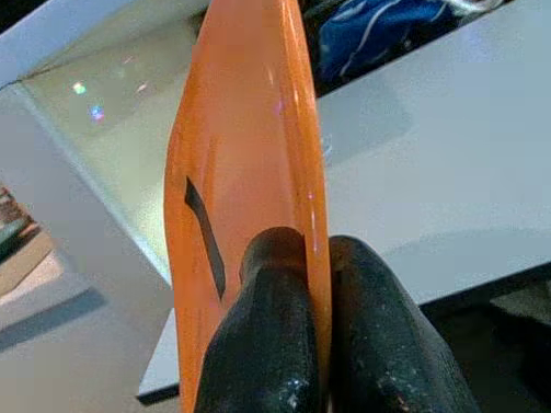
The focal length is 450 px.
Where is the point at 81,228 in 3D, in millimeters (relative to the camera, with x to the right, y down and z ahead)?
(-214, 25, 491)

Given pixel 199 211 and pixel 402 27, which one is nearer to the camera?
pixel 199 211

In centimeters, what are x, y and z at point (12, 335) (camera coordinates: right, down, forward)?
(-38.1, 18.8, 64.1)

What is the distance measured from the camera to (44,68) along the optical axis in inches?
18.31

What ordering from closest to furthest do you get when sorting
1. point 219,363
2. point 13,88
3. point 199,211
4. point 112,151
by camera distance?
point 219,363, point 199,211, point 13,88, point 112,151

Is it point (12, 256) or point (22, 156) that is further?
point (12, 256)

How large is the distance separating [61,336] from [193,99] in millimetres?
559

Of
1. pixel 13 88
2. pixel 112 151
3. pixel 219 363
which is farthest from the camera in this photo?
pixel 112 151

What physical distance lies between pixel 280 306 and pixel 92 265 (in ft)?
1.653

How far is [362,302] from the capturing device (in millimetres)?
67

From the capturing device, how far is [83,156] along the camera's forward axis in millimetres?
473

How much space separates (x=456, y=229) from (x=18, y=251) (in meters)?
0.820

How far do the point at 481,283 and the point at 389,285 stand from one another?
243mm

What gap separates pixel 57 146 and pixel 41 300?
0.239 metres

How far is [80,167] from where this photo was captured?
0.463 meters

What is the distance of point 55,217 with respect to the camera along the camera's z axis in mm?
487

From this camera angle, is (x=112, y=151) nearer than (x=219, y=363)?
No

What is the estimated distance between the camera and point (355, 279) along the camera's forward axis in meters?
0.072

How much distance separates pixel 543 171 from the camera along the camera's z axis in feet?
1.143

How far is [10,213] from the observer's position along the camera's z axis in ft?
3.317

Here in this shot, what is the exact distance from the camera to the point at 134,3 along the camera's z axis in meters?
0.430

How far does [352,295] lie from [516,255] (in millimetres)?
264

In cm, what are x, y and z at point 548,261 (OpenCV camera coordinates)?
(16.8, 3.4, 27.1)
